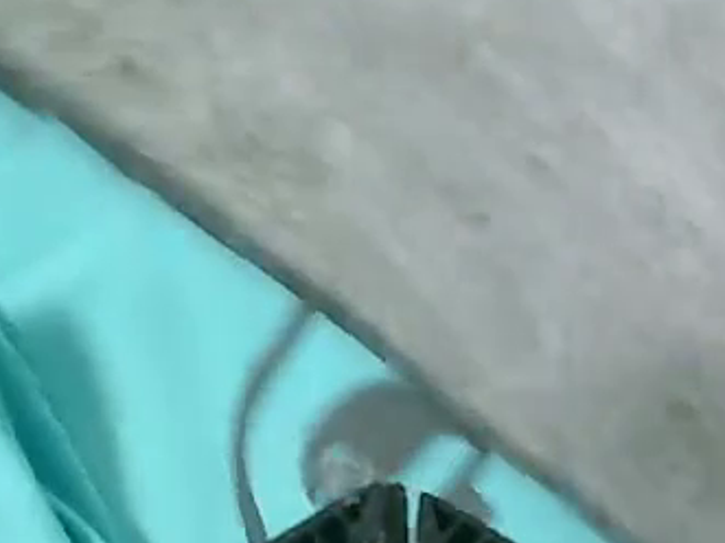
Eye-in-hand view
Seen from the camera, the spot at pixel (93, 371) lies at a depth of 206mm.
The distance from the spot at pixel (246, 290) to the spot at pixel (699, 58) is 108mm.
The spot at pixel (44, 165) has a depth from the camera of 205mm.
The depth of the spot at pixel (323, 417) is 207mm.
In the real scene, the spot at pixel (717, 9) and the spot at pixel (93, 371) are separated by 151mm, point to point.
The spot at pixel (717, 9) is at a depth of 210mm.
